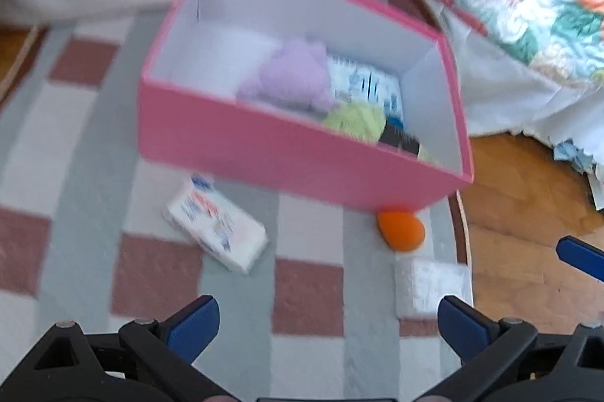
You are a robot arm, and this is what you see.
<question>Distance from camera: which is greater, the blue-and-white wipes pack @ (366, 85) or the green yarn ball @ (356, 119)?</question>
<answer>blue-and-white wipes pack</answer>
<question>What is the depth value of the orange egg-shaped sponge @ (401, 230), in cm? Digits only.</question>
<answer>35.6</answer>
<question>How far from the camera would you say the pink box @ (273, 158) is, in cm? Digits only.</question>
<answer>28.7</answer>
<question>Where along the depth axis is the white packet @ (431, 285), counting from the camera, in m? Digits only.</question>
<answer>0.348</answer>
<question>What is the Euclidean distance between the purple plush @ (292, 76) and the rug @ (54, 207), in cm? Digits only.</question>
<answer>25.9</answer>
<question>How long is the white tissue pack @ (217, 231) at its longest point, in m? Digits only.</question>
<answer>0.085</answer>
